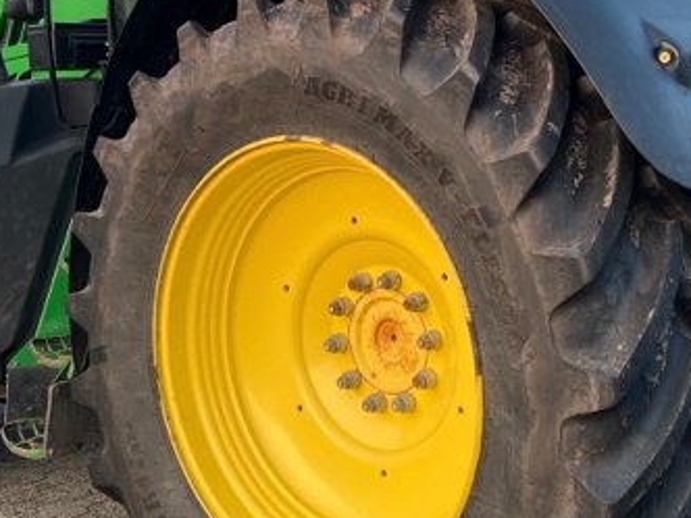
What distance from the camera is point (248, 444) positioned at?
2.79m

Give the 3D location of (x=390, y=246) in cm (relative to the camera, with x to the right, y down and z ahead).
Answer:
(10, -3, 256)

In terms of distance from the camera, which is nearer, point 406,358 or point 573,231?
point 573,231

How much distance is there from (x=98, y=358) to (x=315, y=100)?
0.83 m

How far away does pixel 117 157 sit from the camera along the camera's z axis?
2677mm

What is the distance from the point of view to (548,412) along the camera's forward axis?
2.00 m

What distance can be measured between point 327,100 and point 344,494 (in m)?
0.91

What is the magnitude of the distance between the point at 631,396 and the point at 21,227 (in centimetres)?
185

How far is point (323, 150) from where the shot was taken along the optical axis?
94.5 inches

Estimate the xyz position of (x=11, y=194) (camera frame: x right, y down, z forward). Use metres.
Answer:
(-0.87, -0.18, 3.26)

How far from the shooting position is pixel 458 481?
7.82 ft

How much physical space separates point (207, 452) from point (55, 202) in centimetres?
93

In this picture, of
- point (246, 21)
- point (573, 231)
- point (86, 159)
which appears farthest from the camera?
point (86, 159)

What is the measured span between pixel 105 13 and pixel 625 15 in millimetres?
1982

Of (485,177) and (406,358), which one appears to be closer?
(485,177)

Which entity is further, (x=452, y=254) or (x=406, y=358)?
(x=406, y=358)

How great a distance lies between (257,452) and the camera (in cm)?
279

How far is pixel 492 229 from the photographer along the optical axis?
2.04 metres

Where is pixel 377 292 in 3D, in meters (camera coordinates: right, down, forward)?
(0.07, 0.07, 2.57)

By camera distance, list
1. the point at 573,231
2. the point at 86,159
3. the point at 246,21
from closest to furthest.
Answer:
the point at 573,231, the point at 246,21, the point at 86,159

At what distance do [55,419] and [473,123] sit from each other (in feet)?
4.89

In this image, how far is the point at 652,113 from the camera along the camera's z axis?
1973 mm

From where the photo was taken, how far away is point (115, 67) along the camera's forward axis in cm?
296
